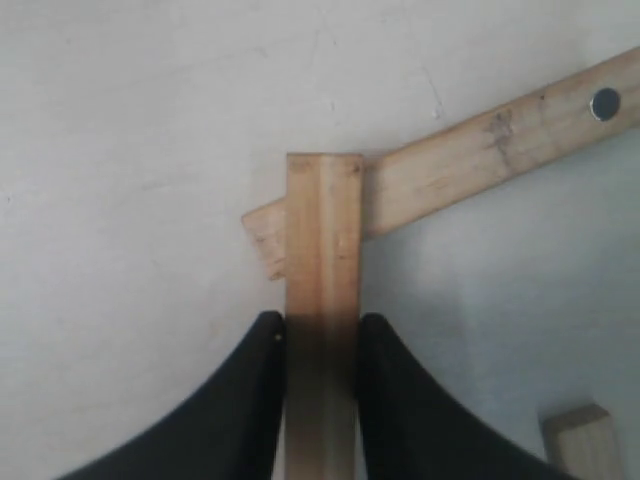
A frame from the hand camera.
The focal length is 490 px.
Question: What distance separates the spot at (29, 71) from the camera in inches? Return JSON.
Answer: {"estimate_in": 5.4}

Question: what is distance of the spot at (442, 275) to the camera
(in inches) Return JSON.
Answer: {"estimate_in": 6.0}

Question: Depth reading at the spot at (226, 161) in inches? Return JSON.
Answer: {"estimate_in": 5.7}

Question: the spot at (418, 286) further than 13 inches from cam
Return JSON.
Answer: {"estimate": false}

